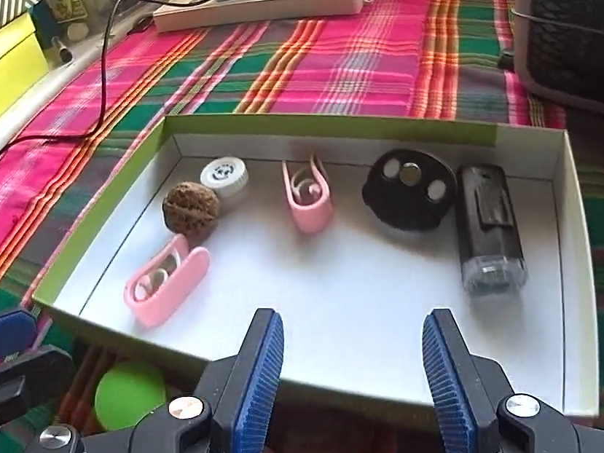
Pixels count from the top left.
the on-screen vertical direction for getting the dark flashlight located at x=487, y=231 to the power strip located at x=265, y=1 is up
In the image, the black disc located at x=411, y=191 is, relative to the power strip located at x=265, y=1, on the right.
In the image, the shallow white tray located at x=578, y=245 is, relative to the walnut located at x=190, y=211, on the right.
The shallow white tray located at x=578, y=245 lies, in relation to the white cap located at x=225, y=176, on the right side of it in the image.
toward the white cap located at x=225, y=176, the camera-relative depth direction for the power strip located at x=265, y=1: closer
